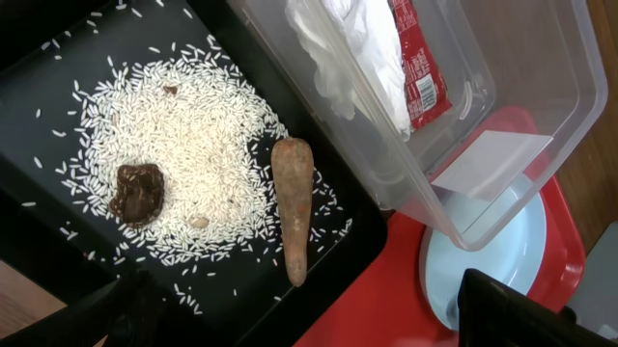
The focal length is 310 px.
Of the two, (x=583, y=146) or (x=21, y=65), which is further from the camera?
(x=583, y=146)

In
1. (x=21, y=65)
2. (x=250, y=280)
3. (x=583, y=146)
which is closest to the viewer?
(x=21, y=65)

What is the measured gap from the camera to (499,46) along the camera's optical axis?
0.291 metres

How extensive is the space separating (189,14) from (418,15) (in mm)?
199

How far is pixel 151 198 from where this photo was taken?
0.203 meters

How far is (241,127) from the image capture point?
238mm

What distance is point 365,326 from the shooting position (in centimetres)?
31.0

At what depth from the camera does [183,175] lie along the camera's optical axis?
0.739 feet

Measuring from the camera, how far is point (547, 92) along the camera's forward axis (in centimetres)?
27.2

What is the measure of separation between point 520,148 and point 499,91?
9.7cm

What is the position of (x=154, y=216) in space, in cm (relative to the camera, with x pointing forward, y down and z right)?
(21.8, 2.9, -10.8)

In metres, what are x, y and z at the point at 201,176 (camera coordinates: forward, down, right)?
(0.230, 0.002, -0.080)

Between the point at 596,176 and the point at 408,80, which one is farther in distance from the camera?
the point at 596,176

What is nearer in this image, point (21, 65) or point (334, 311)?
point (21, 65)

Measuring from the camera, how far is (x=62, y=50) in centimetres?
19.3

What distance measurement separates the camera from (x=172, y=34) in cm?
21.5

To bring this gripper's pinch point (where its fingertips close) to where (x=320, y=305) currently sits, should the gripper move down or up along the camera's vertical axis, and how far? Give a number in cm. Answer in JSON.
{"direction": "down", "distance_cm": 7.4}

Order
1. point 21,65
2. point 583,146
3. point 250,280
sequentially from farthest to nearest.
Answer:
point 583,146
point 250,280
point 21,65

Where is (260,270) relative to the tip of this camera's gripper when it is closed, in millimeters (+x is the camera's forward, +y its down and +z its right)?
(165, 46, -40)

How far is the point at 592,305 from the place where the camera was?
411 millimetres

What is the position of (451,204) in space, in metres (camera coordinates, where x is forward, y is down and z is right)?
(0.242, 0.024, 0.110)

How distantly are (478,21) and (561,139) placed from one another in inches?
5.30

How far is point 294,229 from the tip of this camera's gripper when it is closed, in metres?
0.150

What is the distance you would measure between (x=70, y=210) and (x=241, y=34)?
163mm

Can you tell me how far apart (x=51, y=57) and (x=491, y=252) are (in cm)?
44.2

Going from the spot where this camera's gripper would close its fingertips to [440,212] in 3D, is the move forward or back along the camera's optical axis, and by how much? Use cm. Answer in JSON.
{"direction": "forward", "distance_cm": 9.9}

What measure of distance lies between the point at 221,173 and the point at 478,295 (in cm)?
19.1
